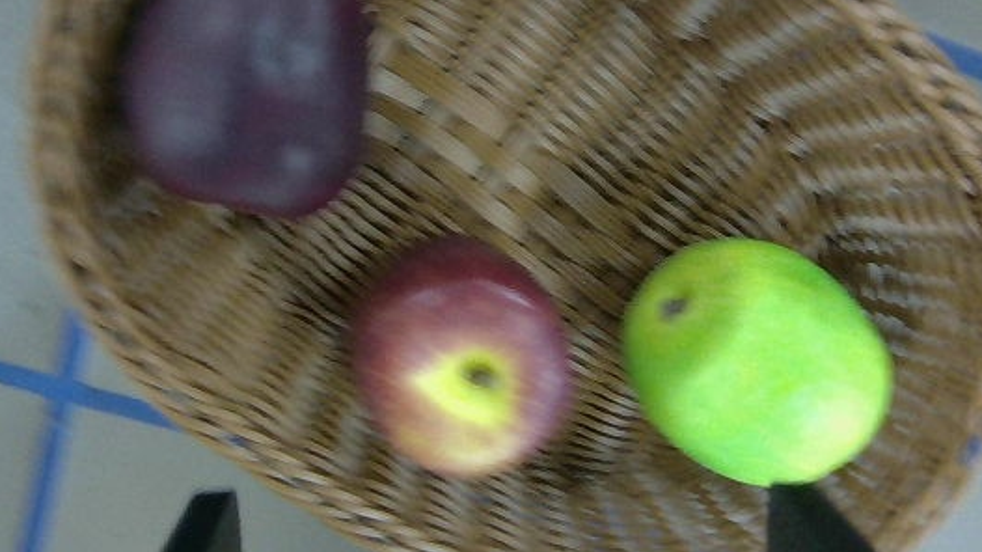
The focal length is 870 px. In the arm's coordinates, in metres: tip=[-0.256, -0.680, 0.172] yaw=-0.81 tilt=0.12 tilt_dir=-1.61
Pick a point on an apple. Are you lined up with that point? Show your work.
Apple: pixel (461, 370)
Spot straight below the gripper: (439, 298)
Offset right in the image ≈ 0.006 m
Offset up in the image ≈ -0.023 m
Image right, in the arm's axes = (cos(yaw), sin(yaw)) = (cos(-0.81), sin(-0.81)) = (0.689, -0.724)
Image up, in the arm's axes = (-sin(yaw), cos(yaw)) = (0.724, 0.689)
Move = offset right × image right + offset up × image up = 0.006 × (0.689, -0.724) + (-0.023) × (0.724, 0.689) = (-0.013, -0.020) m
New position = tip + move = (-0.256, -0.680) + (-0.013, -0.020) = (-0.269, -0.700) m
Distance to move = √((-0.013)² + (-0.020)²) = 0.024 m
Lined up (within 0.02 m)? 0.024 ≥ 0.02, so no
